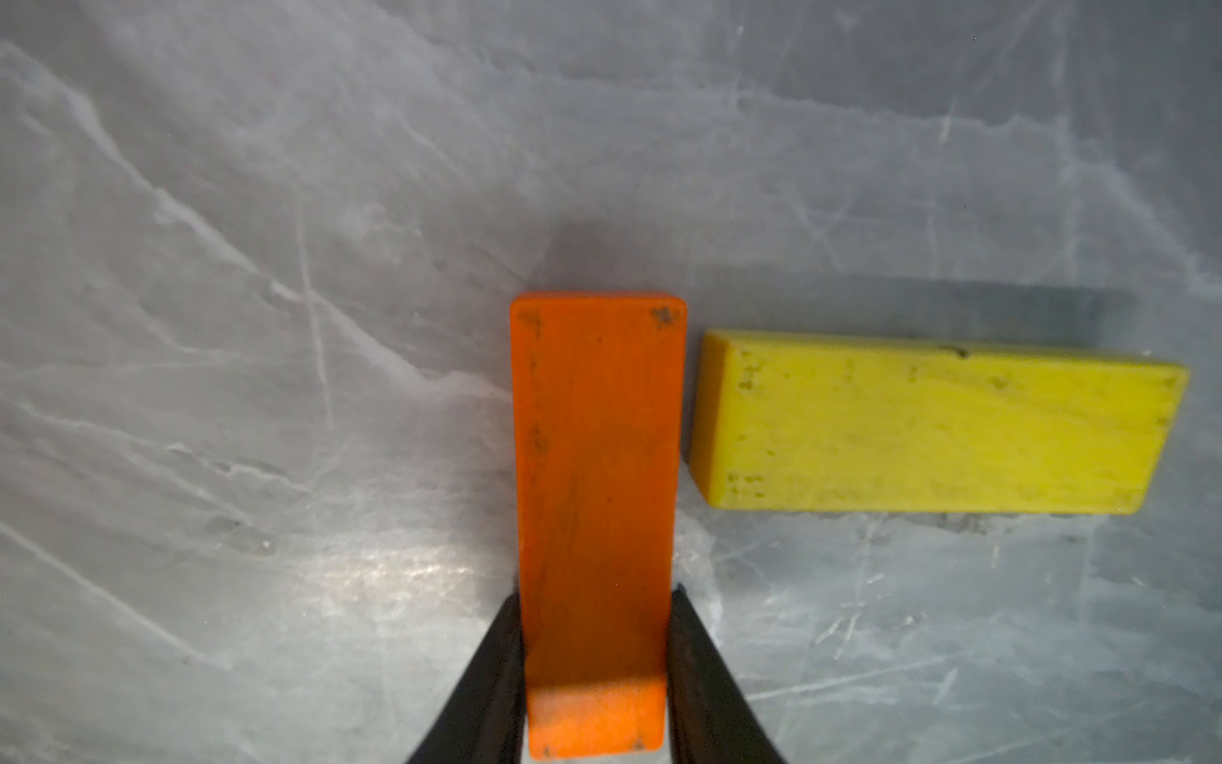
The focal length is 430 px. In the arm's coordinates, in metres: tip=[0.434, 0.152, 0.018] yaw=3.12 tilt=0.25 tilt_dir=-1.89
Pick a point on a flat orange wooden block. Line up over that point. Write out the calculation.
Flat orange wooden block: at (596, 495)
Spot straight below the gripper: (600, 618)
Offset right in the image ≈ -0.003 m
Offset up in the image ≈ 0.033 m
Image right, in the arm's axes = (cos(yaw), sin(yaw)) = (cos(3.12), sin(3.12)) = (-1.000, 0.022)
Image up, in the arm's axes = (-sin(yaw), cos(yaw)) = (-0.022, -1.000)
Move = offset right × image right + offset up × image up = -0.003 × (-1.000, 0.022) + 0.033 × (-0.022, -1.000) = (0.002, -0.033) m
New position = tip + move = (0.434, 0.152) + (0.002, -0.033) = (0.436, 0.119) m
Distance to move = √(0.002² + (-0.033)²) = 0.033 m
Lined up to begin with (within 0.02 m)? 0.033 ≥ 0.02, so no
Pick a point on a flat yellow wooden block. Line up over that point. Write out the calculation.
Flat yellow wooden block: at (927, 430)
Spot straight below the gripper: (600, 618)
Offset right in the image ≈ 0.058 m
Offset up in the image ≈ 0.044 m
Image right, in the arm's axes = (cos(yaw), sin(yaw)) = (cos(3.12), sin(3.12)) = (-1.000, 0.022)
Image up, in the arm's axes = (-sin(yaw), cos(yaw)) = (-0.022, -1.000)
Move = offset right × image right + offset up × image up = 0.058 × (-1.000, 0.022) + 0.044 × (-0.022, -1.000) = (-0.059, -0.043) m
New position = tip + move = (0.434, 0.152) + (-0.059, -0.043) = (0.375, 0.109) m
Distance to move = √((-0.059)² + (-0.043)²) = 0.073 m
Lined up to begin with (within 0.02 m)? 0.073 ≥ 0.02, so no
